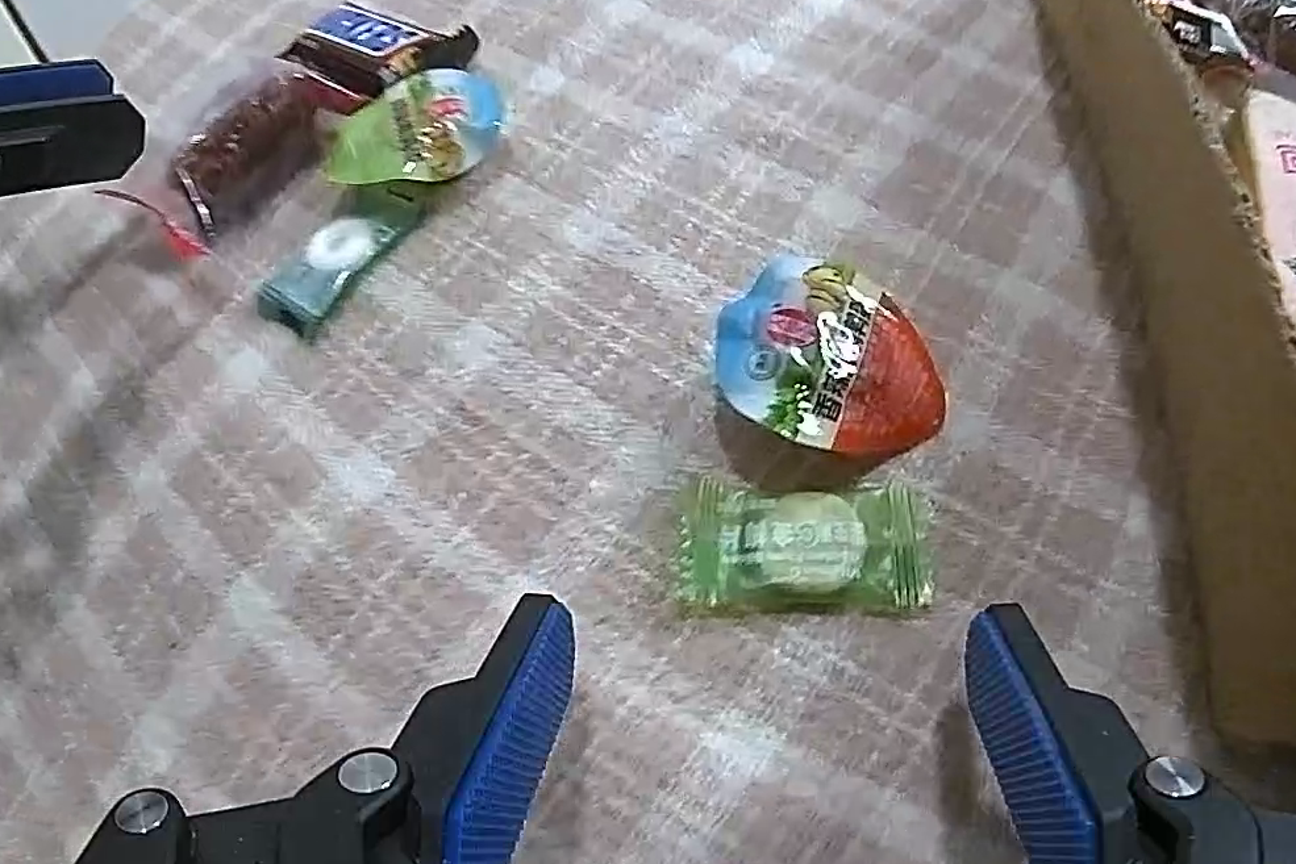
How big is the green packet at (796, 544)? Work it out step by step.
Actual size ≈ 4.6 cm
Endpoints: (679, 543), (928, 547)
Size in the image = √((928 - 679)² + (547 - 543)²) = 249 px
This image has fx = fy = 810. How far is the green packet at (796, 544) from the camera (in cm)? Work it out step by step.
Depth = focal length · actual size / size in the image = 810 · 4.6 / 249 = 15.0 cm
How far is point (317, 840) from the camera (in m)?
0.062
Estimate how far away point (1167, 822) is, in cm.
6.7
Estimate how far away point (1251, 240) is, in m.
0.109
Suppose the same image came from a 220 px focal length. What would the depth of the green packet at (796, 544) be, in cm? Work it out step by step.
Depth = focal length · actual size / size in the image = 220 · 4.6 / 249 = 4.1 cm
